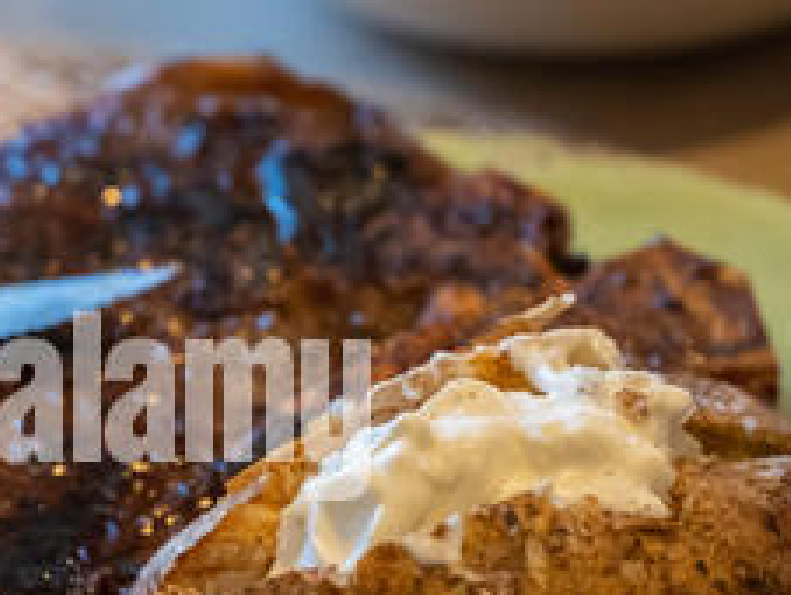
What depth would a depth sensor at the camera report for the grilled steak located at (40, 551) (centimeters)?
The grilled steak located at (40, 551) sits about 46.9 centimeters away.

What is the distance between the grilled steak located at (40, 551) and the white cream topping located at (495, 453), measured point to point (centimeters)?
I'd say 9.3 centimeters.

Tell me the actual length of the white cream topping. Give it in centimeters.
6.6 centimeters, roughly.

